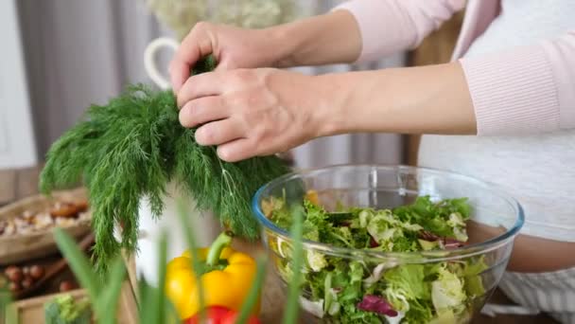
[request] Estimate, in the real 3D scene, the distance from the bunch of fresh dill located at column 148, row 165 to the glass bowl rim located at column 397, row 255. Give it in mm.
[reply] 286 millimeters
[request] Determine the length of the glass bowl rim. Give it in mm.
[reply] 240 millimeters
[request] Tell me which of the yellow bell pepper located at column 213, row 279 and the glass bowl rim is more distant from the lens.
[reply] the yellow bell pepper
[request] What depth does the camera see the bunch of fresh dill at? Give it in mm.
[reply] 862 millimeters
